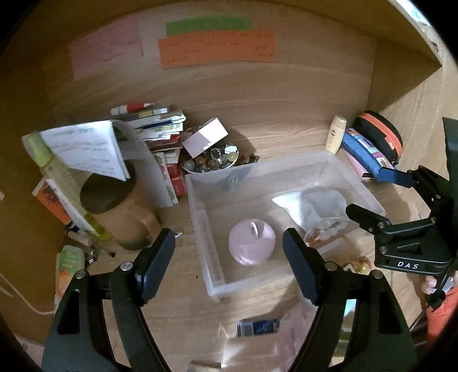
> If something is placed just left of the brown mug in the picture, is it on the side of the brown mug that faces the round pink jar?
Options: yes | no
no
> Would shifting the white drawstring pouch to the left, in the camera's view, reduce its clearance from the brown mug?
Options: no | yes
yes
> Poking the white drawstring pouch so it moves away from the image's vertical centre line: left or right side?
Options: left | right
left
